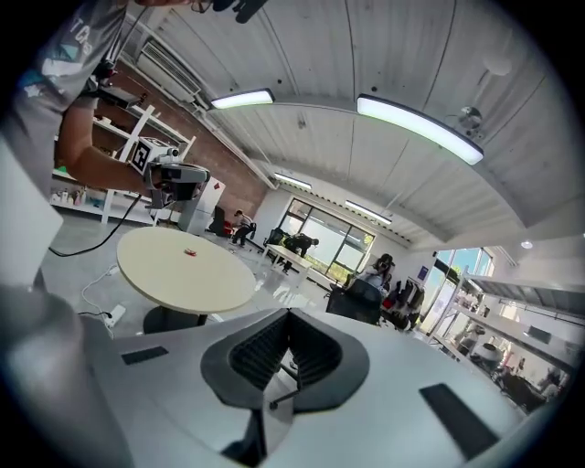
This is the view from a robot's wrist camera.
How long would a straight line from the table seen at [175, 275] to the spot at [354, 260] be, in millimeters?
approximately 4822 millimeters
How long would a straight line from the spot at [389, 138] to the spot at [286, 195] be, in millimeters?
approximately 4291 millimeters
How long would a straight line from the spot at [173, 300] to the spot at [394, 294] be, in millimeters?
approximately 5533 millimeters
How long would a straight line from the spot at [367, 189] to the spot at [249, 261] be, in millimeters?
approximately 3540 millimeters
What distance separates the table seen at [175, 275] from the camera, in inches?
approximately 25 inches
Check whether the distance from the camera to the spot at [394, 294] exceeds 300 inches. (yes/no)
no
